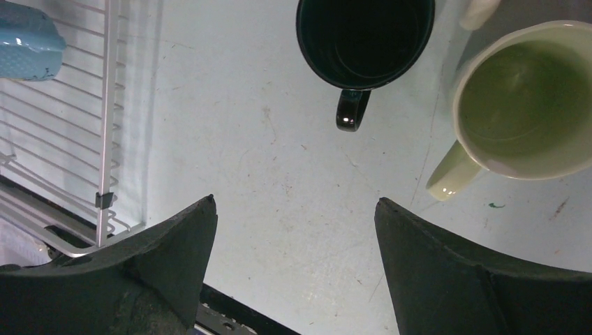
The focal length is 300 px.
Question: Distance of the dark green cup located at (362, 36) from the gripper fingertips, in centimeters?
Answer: My estimate: 18.8 centimeters.

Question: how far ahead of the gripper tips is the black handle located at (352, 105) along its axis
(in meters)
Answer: The black handle located at (352, 105) is 0.093 meters ahead.

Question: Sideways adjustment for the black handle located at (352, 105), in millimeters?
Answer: For the black handle located at (352, 105): 41 millimeters to the right.

